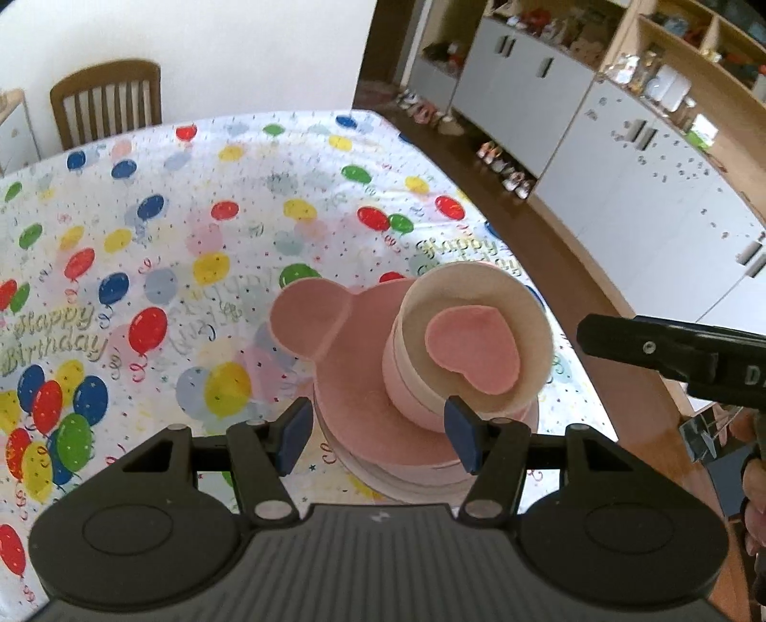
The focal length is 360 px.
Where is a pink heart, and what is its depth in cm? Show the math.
Position in the image: (474, 352)
Edge pixels: (434, 316), (520, 370)
Size in the image = sqrt((520 - 434)^2 + (370 - 316)^2) = 102 px
True size: about 7.7 cm
Depth = focal length * true size / size in the image = 360 * 7.7 / 102 = 27.2 cm
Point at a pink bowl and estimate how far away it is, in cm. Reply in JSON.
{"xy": [402, 383], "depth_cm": 24.7}
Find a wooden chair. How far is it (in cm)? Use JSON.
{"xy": [108, 103], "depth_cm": 77.7}
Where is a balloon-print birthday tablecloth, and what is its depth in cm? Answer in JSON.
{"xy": [168, 239], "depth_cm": 36.1}
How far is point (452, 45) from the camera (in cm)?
213.7
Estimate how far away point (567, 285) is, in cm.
172.0
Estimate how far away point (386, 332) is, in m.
0.305
